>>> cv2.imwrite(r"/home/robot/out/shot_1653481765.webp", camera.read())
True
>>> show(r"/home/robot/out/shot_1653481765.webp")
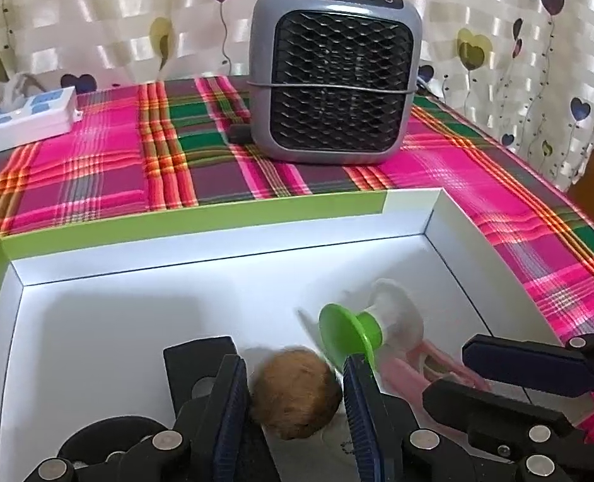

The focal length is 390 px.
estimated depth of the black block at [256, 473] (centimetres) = 10.1
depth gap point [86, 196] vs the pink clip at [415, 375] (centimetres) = 9.7
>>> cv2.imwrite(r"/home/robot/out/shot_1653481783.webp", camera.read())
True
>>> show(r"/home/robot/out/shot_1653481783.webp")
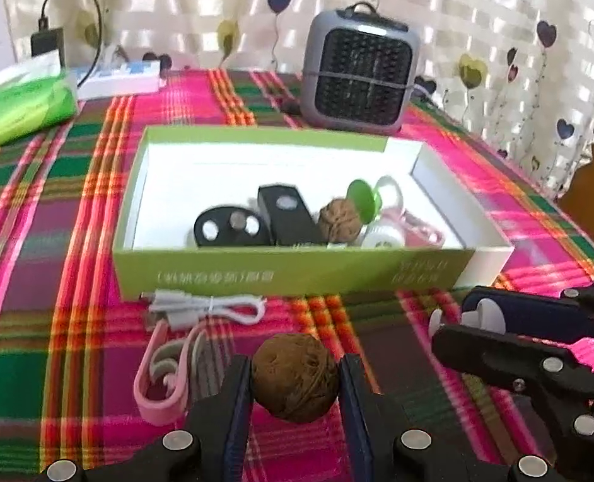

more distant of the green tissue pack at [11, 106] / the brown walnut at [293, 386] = green tissue pack
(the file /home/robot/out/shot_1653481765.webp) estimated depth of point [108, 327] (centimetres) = 15.9
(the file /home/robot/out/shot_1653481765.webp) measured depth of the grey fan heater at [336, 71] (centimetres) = 23.8
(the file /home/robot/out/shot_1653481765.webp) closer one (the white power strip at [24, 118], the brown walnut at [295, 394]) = brown walnut
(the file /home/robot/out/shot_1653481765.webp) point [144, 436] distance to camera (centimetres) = 10.5
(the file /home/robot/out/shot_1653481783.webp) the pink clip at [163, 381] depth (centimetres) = 15.0
